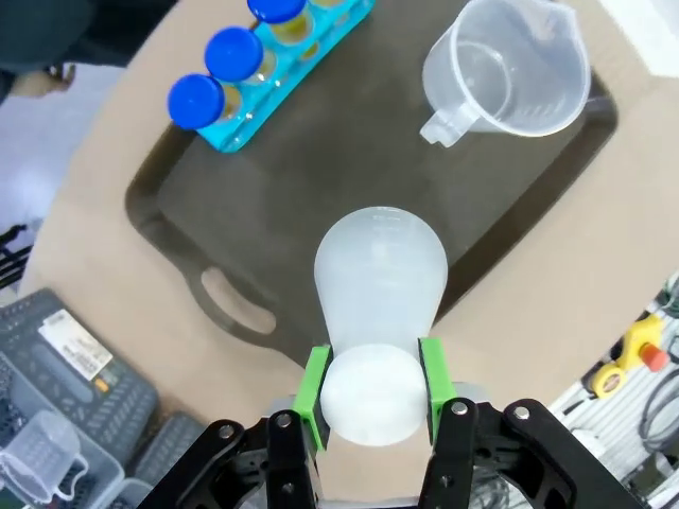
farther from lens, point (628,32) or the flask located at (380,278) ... point (628,32)
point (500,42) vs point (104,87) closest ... point (500,42)
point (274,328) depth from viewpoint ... 36.7 cm
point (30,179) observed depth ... 122.1 cm
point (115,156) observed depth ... 32.1 cm
